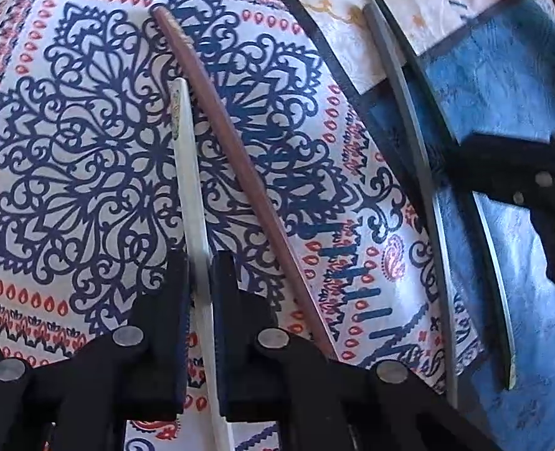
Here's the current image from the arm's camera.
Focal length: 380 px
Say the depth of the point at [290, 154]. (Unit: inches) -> 5.5 inches.
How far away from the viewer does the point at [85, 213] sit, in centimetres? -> 12.0 centimetres.
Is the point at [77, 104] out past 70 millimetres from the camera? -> Yes.
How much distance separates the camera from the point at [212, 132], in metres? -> 0.133 metres.
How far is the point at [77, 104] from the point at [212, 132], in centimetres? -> 5.2 centimetres.
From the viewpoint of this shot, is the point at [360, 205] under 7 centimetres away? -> No.
